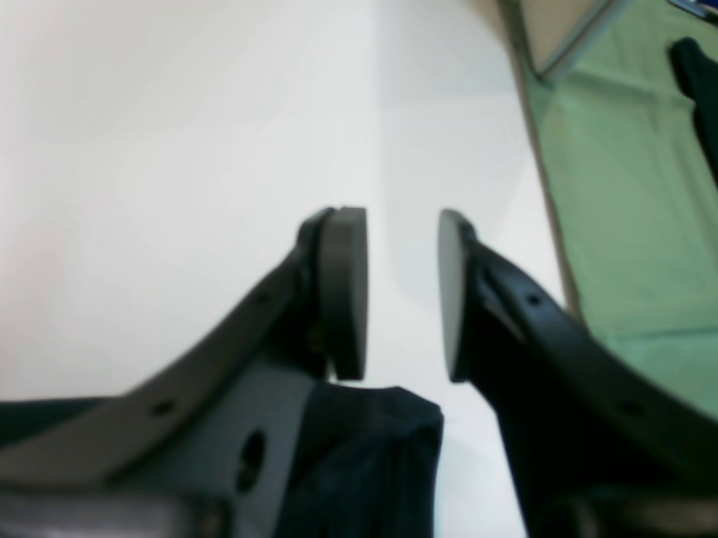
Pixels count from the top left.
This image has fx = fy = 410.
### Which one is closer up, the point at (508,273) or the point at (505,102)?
point at (508,273)

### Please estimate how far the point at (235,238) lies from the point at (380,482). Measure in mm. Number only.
147

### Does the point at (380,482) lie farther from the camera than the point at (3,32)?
No

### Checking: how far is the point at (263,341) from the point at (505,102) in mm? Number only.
332

